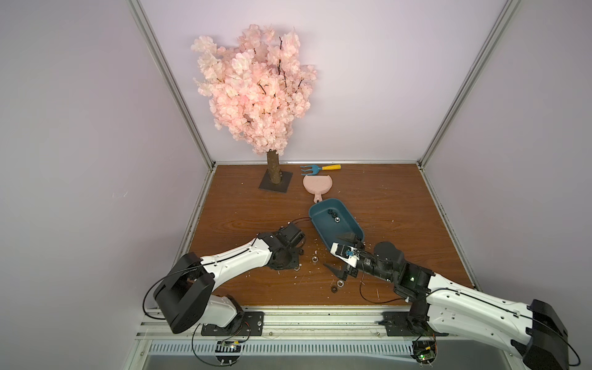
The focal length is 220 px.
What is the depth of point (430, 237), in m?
0.96
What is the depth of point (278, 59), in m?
0.69
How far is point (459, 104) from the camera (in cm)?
95.2
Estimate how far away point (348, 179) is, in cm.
115.4
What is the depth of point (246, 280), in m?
0.85
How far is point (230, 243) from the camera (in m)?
0.94
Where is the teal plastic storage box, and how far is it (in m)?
(328, 217), 1.013 m
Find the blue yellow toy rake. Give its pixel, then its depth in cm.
(315, 169), 120.4 cm
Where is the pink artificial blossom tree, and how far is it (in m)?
(256, 83), 0.655 m
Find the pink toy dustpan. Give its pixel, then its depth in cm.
(318, 185), 112.8 cm
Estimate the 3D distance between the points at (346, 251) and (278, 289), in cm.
37.7
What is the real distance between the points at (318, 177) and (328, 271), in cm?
48.5
